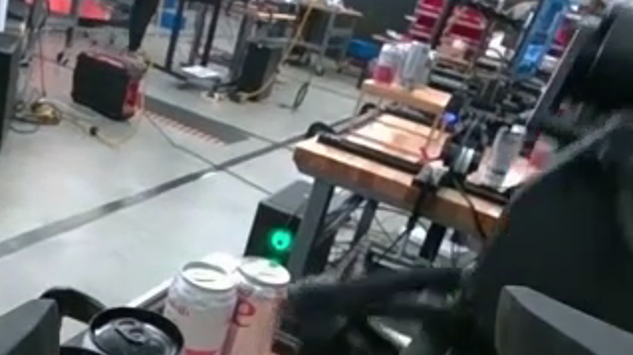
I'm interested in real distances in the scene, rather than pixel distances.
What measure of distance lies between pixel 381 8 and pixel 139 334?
18.417ft

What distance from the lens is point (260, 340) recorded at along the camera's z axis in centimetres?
66.4

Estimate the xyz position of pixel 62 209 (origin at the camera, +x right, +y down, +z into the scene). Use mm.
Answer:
(-1245, 152, 3000)

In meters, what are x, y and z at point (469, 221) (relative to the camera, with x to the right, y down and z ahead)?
(0.380, 0.115, 1.740)

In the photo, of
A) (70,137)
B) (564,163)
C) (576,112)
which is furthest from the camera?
(70,137)

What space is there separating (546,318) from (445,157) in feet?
5.53

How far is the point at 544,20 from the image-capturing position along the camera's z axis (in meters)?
2.97

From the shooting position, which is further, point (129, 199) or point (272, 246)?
point (129, 199)

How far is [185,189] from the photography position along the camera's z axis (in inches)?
147.89

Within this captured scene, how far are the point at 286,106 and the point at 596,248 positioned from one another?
19.662 feet

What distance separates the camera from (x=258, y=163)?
4.68m

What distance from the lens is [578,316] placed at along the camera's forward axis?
0.10m

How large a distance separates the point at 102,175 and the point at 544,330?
3701 millimetres

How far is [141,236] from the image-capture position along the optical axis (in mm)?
2979

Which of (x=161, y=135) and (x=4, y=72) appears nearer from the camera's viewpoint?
(x=4, y=72)

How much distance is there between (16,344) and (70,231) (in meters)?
2.96

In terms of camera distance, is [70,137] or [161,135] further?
[161,135]

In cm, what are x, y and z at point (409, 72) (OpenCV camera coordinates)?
(30.1, -35.2, 229.2)

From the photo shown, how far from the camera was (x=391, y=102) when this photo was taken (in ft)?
7.49

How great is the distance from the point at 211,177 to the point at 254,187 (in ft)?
0.94

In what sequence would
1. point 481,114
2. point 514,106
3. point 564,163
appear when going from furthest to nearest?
1. point 514,106
2. point 481,114
3. point 564,163

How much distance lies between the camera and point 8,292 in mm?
2190

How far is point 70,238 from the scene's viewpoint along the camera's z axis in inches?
107.59
